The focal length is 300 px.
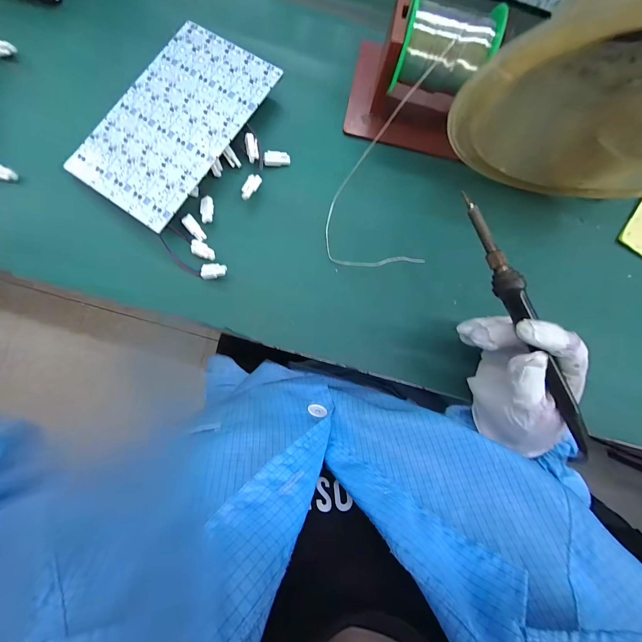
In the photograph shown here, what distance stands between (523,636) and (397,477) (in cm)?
10.8

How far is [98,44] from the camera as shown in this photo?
32.8 cm

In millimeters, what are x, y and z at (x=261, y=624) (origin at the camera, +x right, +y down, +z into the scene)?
(-27, 135, 134)

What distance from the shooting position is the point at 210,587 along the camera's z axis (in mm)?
135

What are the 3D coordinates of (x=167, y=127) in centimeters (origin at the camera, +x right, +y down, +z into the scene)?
(-14.5, -18.3, 28.5)

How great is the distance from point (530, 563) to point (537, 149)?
35.4 cm

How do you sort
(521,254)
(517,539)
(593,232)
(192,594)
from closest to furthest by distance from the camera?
(192,594), (517,539), (593,232), (521,254)

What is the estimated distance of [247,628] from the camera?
129 mm

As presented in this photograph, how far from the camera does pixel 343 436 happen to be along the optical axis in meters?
0.274

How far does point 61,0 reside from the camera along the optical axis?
12.22 inches

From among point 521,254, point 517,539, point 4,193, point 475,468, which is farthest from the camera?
point 521,254

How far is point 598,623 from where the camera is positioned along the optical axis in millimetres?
165

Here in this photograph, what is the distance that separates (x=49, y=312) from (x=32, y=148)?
3.084ft

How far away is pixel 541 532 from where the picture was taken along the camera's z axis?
0.668 feet

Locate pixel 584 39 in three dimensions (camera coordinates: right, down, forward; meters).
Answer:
(0.134, -0.143, 0.153)

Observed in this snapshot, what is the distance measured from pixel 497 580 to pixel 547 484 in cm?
9.0

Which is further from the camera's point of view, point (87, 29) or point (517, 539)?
point (87, 29)

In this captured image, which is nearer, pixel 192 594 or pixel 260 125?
pixel 192 594

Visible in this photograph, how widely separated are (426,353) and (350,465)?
0.436ft

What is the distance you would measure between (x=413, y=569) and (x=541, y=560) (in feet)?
0.323

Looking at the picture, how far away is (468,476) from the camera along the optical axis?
233 mm

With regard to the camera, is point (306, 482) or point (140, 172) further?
point (140, 172)

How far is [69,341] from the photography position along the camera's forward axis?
3.263 feet
